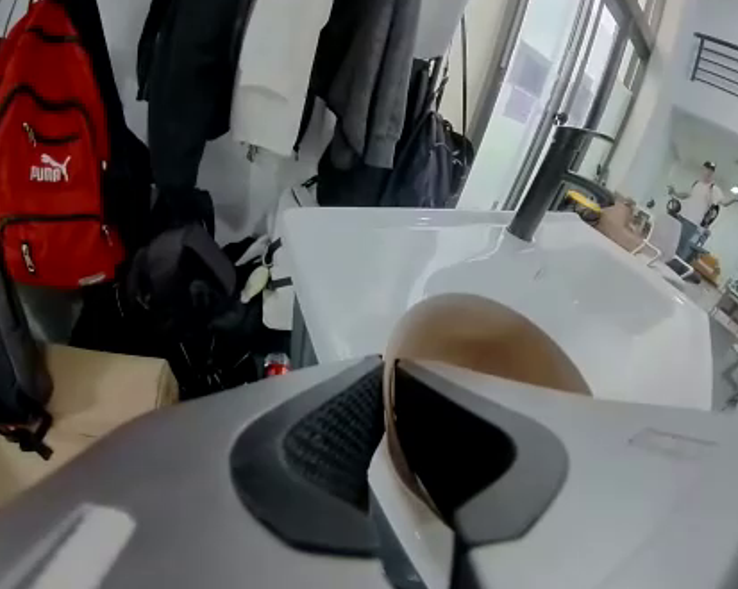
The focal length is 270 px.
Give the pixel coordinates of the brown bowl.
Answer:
[503, 348]

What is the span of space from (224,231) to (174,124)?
0.66 m

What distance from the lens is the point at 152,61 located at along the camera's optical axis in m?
0.30

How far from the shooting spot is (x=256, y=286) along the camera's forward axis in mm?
797

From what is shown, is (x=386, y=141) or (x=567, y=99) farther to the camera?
(x=567, y=99)

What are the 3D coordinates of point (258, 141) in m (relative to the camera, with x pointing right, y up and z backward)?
(-0.226, 0.291, -0.451)

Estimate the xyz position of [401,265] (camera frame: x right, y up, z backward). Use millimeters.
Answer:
(32, 29, -262)

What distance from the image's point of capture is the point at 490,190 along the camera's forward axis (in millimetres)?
1946

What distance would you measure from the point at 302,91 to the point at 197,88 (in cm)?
19.4

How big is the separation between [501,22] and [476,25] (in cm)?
21.9

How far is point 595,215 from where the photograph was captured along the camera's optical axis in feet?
7.72

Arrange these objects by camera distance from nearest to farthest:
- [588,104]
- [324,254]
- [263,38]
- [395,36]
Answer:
[324,254]
[263,38]
[395,36]
[588,104]

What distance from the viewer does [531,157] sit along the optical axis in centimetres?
180.2

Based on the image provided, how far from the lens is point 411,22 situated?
1.197ft

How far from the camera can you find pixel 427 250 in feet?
0.95

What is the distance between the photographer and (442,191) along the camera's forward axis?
2.629 feet

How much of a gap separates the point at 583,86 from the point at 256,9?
279.4 cm

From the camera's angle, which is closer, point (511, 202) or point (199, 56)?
point (199, 56)
